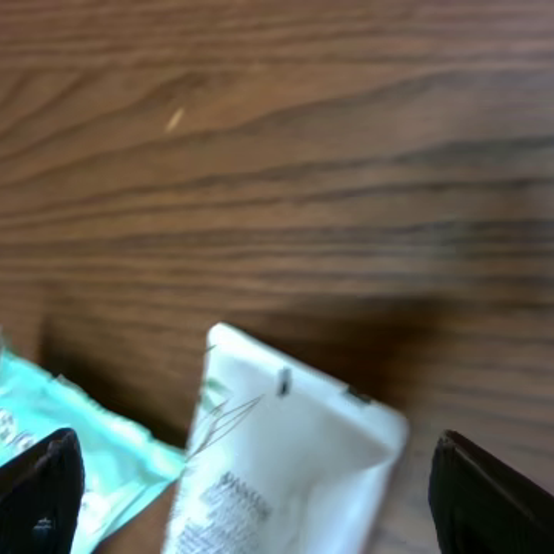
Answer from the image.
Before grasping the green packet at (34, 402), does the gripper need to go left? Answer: Yep
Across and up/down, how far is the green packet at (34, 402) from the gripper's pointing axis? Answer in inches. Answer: Left by 3.0 inches, then down by 1.6 inches
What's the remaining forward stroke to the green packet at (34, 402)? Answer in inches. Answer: 2.6 inches
